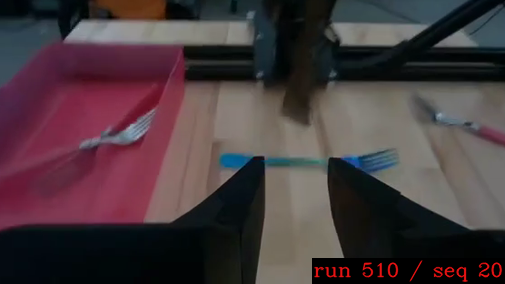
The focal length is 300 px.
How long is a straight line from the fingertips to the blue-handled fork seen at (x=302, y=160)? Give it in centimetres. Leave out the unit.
24.5

